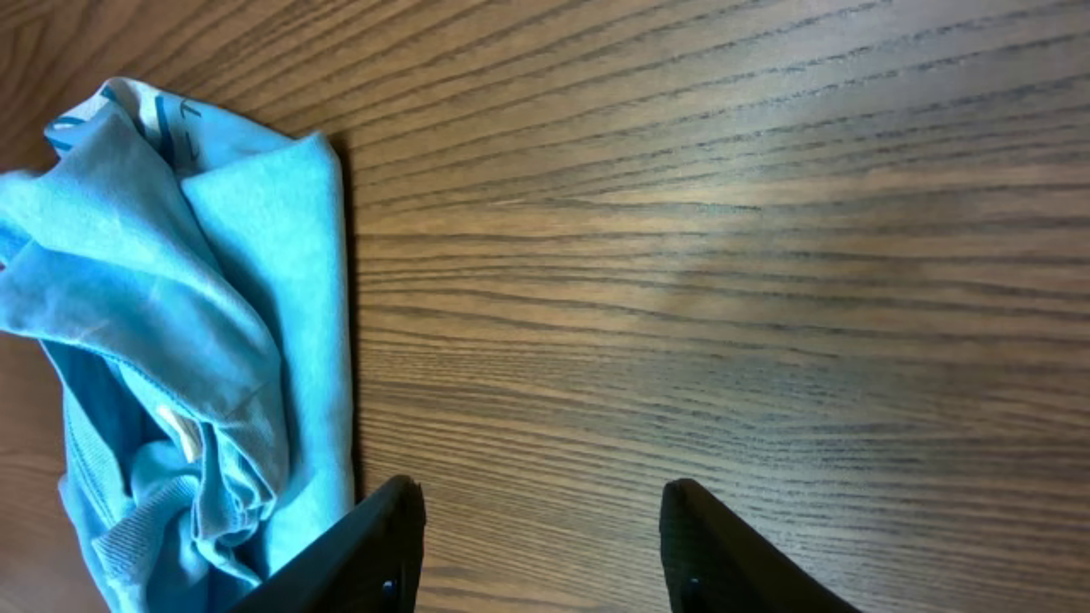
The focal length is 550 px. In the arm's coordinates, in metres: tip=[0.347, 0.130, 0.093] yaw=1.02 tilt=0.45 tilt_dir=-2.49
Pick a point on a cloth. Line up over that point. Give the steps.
Cloth: pixel (172, 239)
Where the gripper would land: (667, 335)
Offset right in the image ~ -0.196 m
Offset up in the image ~ 0.024 m
Image right, in the arm's axes = (cos(yaw), sin(yaw)) = (cos(1.02), sin(1.02)) = (0.523, 0.852)
Image up, in the arm's axes = (-sin(yaw), cos(yaw)) = (-0.852, 0.523)
Move = offset right * image right + offset up * image up = -0.196 * (0.523, 0.852) + 0.024 * (-0.852, 0.523) = (-0.123, -0.154) m
New position = tip + move = (0.347, 0.130) + (-0.123, -0.154) = (0.224, -0.024) m
Length of the move = sqrt((-0.123)**2 + (-0.154)**2) = 0.197 m
Lined up before moving (within 0.02 m)? 0.197 >= 0.02, so no
